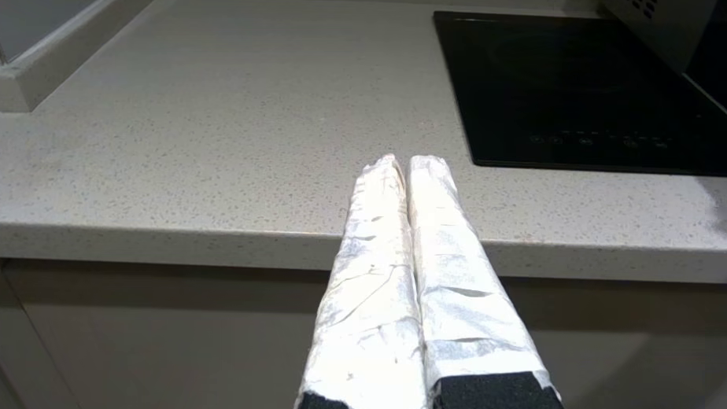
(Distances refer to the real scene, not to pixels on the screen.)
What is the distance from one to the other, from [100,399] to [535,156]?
1.771ft

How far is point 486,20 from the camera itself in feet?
2.569

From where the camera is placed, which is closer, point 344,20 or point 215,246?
point 215,246

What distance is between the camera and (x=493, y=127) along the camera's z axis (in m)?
0.539

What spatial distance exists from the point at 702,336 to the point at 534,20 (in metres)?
0.508

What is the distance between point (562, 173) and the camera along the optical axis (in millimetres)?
484

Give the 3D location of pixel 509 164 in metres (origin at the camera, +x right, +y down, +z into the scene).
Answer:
(0.138, -0.038, 0.489)

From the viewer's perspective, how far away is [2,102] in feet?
1.660

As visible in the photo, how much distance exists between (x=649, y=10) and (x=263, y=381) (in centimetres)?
68.0

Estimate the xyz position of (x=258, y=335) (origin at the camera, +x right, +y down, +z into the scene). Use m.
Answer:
(-0.101, 0.126, 0.491)

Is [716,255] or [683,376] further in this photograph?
[683,376]

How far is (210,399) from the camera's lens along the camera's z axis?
1.844 feet

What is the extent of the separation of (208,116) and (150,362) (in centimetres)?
26.2

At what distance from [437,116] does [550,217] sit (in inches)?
7.00

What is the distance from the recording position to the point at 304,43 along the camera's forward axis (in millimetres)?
694

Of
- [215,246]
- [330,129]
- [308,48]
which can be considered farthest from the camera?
[308,48]

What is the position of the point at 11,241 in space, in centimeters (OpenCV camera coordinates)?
(-28.1, 2.9, 40.1)

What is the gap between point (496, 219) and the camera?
42.8cm

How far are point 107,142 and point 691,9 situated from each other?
65.8cm

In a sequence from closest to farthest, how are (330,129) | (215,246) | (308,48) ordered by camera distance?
(215,246), (330,129), (308,48)

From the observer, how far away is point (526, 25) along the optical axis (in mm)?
775

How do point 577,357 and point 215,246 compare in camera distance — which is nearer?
point 215,246

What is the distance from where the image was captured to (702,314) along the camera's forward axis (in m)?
0.488
